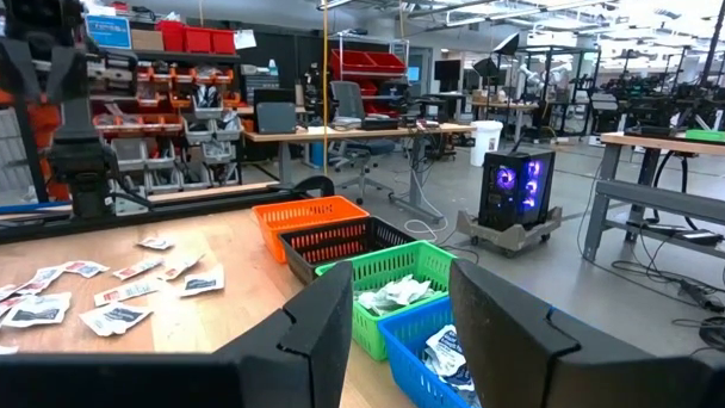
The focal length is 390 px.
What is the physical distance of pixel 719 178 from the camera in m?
3.695

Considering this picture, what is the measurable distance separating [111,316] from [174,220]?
315 millimetres

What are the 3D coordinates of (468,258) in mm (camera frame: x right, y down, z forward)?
(675, 348, 2466)

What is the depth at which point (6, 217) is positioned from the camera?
632 millimetres

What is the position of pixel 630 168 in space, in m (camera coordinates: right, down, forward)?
(1.993, -0.261, 2.853)

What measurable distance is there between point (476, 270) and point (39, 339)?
44.9 centimetres

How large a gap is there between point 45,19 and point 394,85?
447.9 cm

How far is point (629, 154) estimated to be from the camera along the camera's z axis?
2921 mm

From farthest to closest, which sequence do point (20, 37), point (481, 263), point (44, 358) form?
1. point (481, 263)
2. point (20, 37)
3. point (44, 358)

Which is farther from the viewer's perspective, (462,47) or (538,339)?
(462,47)

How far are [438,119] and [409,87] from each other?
145.5 centimetres

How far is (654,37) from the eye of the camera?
15.123 feet

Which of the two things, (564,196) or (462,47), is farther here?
(462,47)

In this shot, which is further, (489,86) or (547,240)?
(489,86)

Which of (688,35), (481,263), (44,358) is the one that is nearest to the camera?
(44,358)

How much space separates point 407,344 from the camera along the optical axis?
0.329 meters

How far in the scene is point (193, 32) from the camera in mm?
2051

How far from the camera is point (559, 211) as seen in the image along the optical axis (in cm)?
279.9

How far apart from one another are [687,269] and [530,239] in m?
0.933

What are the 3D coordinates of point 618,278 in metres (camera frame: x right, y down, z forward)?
(1.487, 0.434, 2.221)

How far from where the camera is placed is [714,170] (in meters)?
4.066

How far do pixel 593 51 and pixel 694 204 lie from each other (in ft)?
11.223

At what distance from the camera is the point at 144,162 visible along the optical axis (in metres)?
2.075
